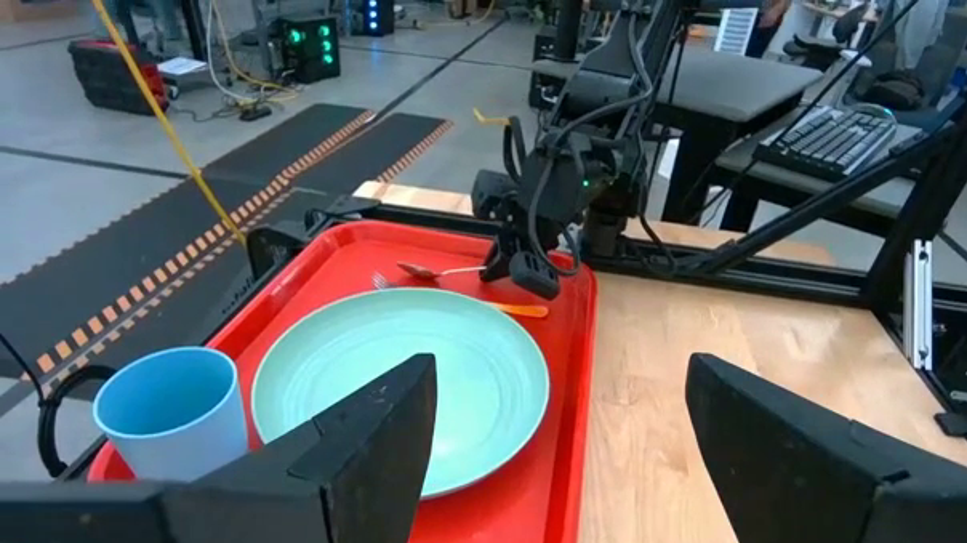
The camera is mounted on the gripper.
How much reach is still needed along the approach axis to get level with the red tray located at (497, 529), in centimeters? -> About 19.7 centimeters along the axis.
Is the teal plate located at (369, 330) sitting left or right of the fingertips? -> Should be left.
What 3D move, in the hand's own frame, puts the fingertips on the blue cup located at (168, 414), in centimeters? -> The gripper should go 24.9 centimeters left, 14.2 centimeters down and 20.5 centimeters forward.
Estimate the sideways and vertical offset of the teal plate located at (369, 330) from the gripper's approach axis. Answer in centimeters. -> You'd move 15.9 centimeters left and 15.6 centimeters down.
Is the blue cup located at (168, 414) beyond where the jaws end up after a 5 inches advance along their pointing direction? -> Yes.
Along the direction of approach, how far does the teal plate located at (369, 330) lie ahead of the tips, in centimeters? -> Around 37.7 centimeters to go.
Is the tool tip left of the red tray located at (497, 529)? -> No.
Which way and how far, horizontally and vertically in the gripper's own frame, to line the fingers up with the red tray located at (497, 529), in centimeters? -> You'd move 2.5 centimeters left and 23.2 centimeters down.
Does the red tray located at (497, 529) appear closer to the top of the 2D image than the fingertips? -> No.
